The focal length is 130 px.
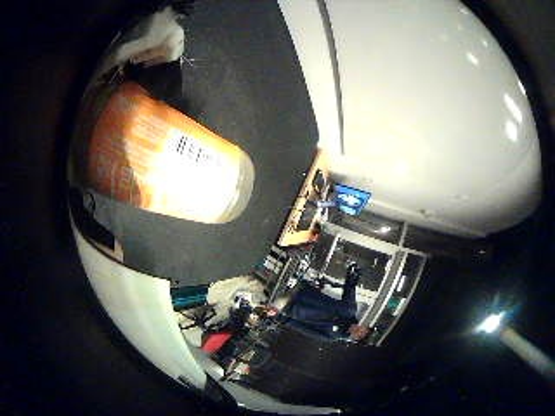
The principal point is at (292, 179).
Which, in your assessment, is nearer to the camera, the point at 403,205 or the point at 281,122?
the point at 281,122

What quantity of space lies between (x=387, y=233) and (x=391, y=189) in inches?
54.96

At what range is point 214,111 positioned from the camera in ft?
0.84

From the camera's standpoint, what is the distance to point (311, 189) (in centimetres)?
100.6

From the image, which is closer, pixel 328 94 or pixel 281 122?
pixel 281 122

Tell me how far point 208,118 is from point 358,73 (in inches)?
22.27

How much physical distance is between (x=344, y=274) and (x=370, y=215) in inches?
52.78

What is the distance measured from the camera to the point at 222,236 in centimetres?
35.4

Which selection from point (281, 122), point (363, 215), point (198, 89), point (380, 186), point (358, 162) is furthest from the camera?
point (363, 215)

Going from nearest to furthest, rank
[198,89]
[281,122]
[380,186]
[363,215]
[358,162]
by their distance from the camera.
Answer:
[198,89] < [281,122] < [358,162] < [380,186] < [363,215]

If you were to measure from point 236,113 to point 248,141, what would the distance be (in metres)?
0.09

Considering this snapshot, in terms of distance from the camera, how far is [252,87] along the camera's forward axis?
330 millimetres

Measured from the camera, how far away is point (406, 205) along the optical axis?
1.32 metres

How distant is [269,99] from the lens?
0.41 meters

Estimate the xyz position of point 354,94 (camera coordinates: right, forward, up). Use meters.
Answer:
(0.270, 0.528, 0.386)

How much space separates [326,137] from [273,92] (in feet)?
2.01

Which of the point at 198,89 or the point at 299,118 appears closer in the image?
the point at 198,89

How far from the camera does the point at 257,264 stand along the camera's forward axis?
545 millimetres

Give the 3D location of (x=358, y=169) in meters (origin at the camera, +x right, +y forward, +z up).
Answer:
(0.557, 1.143, 0.073)

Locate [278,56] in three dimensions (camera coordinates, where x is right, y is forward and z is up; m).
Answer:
(-0.068, 0.371, 0.439)

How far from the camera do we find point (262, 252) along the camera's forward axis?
0.57 meters

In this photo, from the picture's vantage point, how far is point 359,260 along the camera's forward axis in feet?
7.29

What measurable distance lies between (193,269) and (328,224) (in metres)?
2.38
